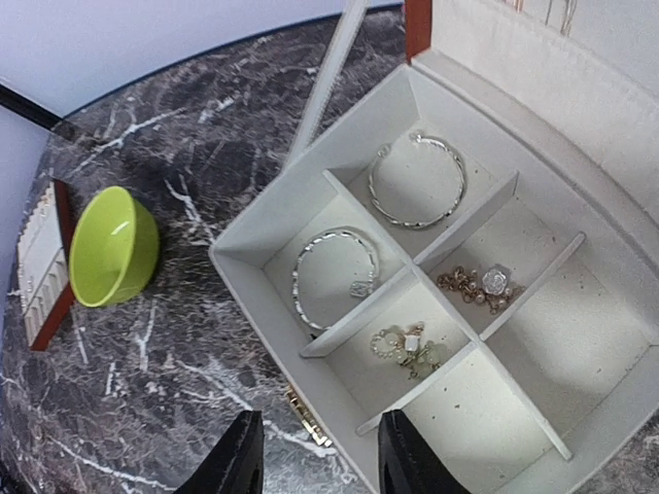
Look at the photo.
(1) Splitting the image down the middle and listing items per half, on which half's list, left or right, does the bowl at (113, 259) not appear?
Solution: right
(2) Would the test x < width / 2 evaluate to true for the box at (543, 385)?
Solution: no
